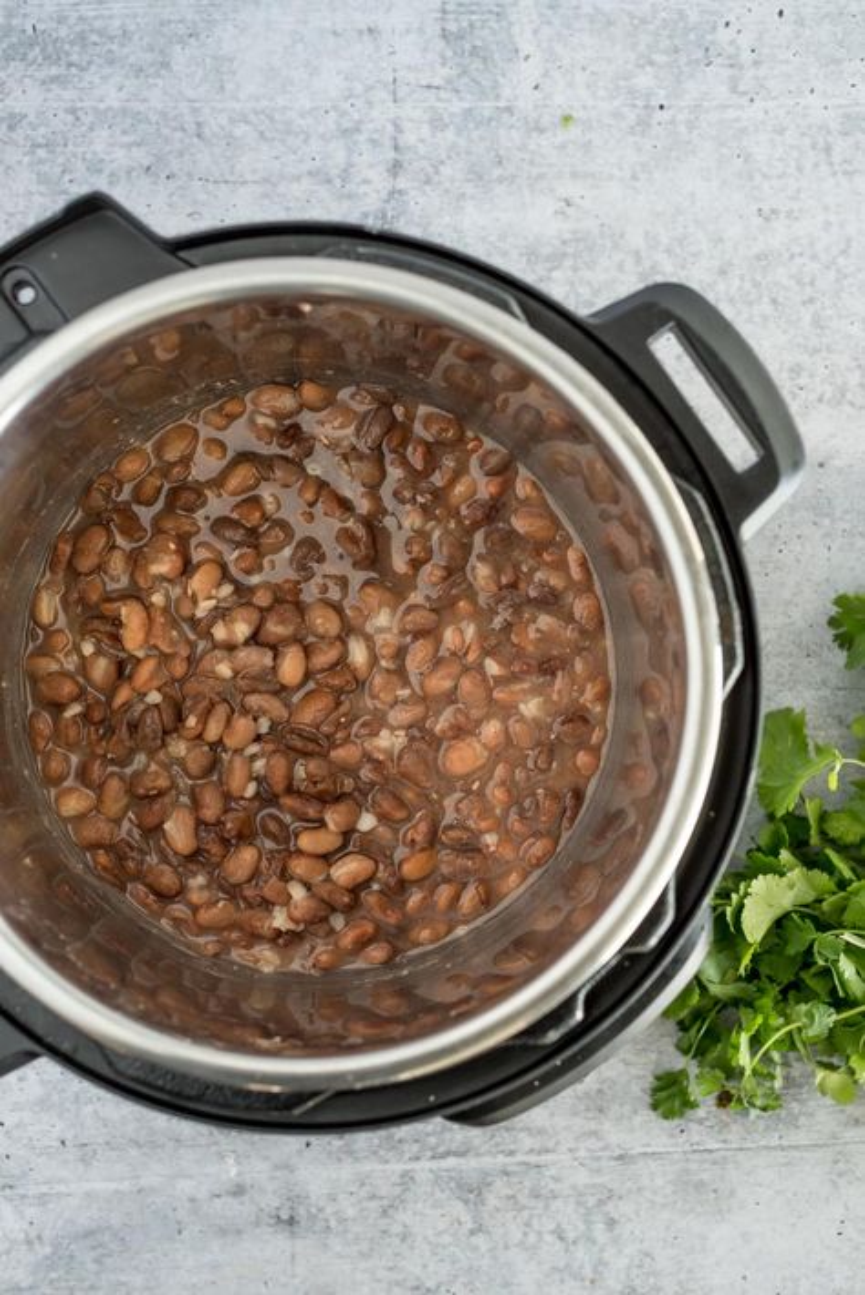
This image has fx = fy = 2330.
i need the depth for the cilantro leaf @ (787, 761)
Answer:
803 mm
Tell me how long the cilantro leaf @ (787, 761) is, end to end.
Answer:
36 mm
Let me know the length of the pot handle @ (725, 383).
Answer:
78 mm
